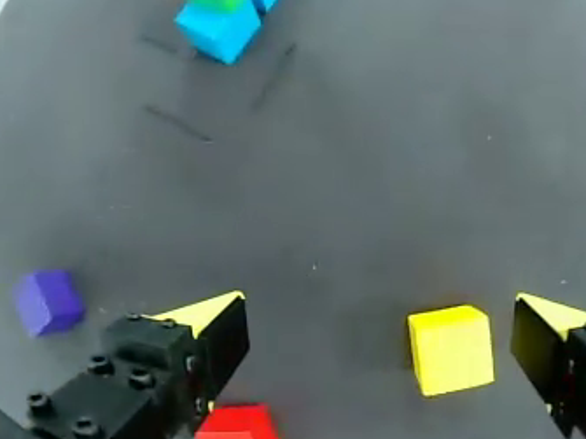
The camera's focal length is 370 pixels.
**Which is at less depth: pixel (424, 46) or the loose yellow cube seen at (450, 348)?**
The loose yellow cube seen at (450, 348).

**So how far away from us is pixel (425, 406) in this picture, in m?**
0.159 metres.

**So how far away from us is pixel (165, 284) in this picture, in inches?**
7.4 inches.

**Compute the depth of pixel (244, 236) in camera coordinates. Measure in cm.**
18.1 centimetres.

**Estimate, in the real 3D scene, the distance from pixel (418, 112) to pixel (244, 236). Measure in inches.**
4.2 inches.

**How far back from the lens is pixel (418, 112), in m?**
0.167 metres.

